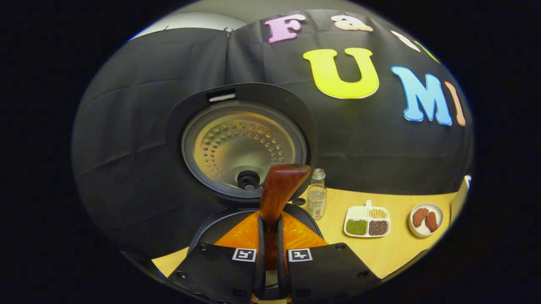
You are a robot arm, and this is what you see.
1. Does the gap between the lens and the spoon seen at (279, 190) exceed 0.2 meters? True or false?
False.
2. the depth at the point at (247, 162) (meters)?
0.199 meters.
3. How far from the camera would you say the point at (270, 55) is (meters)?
0.571 meters.
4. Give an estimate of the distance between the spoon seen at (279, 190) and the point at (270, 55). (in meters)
0.814 meters.
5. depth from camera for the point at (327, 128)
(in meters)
0.552 meters.
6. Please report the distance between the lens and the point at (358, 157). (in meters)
0.517 meters.
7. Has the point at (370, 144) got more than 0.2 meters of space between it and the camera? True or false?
True.
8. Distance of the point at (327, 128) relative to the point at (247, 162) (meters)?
0.471 meters.
